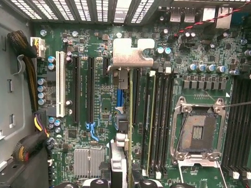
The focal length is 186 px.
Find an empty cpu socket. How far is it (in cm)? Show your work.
Position in the image: (198, 131)
Opposite edges: (172, 127), (222, 132)
Apparent size = sqrt((222 - 172)**2 + (132 - 127)**2) = 50 px
Actual size ~ 7.6 cm
Depth = focal length * actual size / apparent size = 186 * 7.6 / 50 = 28.3 cm
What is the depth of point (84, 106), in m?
0.261
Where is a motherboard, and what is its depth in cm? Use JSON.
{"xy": [99, 109], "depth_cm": 26.3}
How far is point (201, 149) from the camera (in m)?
0.274
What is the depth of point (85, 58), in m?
0.250
